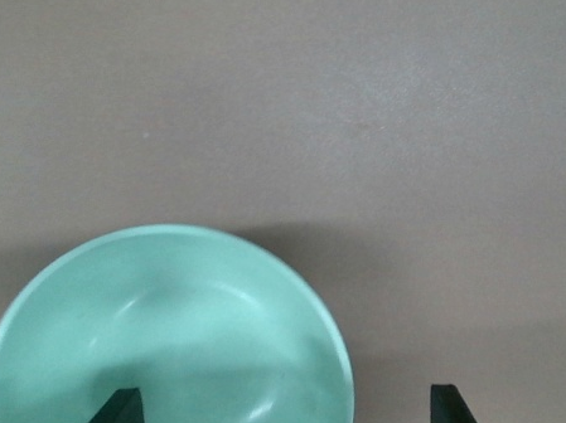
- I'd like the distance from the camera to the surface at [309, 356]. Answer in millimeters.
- about 199 millimeters
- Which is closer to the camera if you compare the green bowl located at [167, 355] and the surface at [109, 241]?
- the surface at [109, 241]
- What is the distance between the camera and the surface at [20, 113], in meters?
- about 0.216 meters
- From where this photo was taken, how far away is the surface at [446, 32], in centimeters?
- about 21.0 centimeters
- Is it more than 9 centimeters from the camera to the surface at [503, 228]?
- yes
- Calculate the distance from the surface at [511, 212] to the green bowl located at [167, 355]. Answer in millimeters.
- about 166 millimeters
